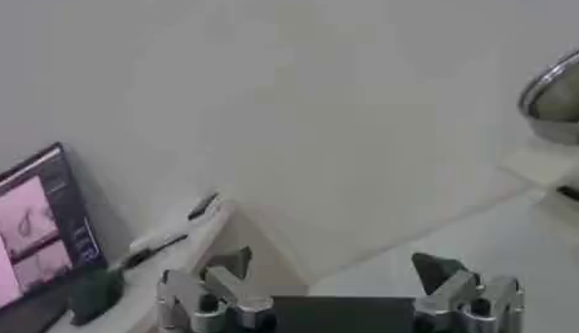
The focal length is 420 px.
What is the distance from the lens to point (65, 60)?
738 mm

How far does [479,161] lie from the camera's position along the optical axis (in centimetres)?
67.0

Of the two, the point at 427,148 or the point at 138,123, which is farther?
the point at 138,123

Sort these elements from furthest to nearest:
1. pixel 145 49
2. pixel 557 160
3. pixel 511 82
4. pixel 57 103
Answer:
1. pixel 57 103
2. pixel 145 49
3. pixel 511 82
4. pixel 557 160

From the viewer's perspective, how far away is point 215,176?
75.8 cm

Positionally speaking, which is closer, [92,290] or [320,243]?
[92,290]

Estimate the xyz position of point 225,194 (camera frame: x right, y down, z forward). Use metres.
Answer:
(-0.115, 0.050, 0.765)

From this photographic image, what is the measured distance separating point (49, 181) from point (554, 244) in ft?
2.684

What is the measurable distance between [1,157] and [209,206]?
0.431 m

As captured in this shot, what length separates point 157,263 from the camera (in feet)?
2.069

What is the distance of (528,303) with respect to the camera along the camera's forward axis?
18.23 inches

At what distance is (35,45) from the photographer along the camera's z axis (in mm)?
739

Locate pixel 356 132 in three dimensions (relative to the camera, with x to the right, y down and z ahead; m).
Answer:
(0.113, -0.057, 0.692)

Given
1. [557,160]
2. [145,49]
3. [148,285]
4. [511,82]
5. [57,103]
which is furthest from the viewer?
[57,103]

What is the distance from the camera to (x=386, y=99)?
0.668 meters

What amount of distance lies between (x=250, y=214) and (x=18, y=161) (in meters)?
0.455

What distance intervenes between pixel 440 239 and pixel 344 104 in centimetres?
27.3

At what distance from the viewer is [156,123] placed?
2.448 feet

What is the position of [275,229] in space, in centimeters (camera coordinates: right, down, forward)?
(-2.4, 11.5, 77.2)

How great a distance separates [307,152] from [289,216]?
0.126m

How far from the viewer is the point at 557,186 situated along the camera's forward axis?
291 millimetres

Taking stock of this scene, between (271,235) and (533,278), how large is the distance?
436 mm

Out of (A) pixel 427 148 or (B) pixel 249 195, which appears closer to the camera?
(A) pixel 427 148
